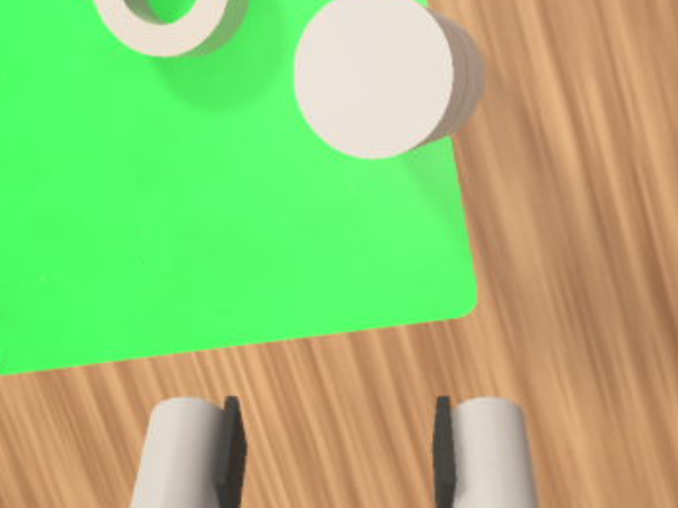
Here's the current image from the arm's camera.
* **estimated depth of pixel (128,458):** 36cm
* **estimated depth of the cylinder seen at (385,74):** 22cm
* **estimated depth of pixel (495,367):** 30cm
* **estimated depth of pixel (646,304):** 28cm
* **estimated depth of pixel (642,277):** 28cm
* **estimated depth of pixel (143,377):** 35cm
